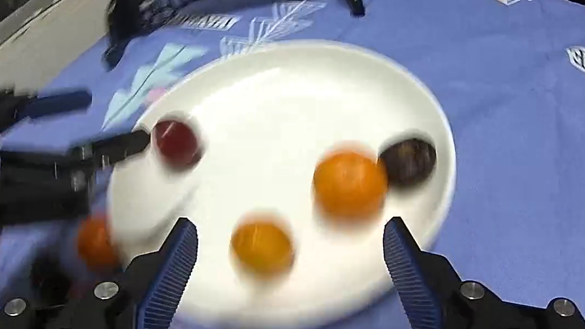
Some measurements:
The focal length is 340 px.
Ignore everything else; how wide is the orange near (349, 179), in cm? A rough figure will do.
5 centimetres.
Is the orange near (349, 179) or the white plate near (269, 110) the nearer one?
The orange.
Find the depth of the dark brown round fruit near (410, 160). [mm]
207 millimetres.
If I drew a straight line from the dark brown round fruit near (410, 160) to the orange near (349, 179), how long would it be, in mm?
45 millimetres.
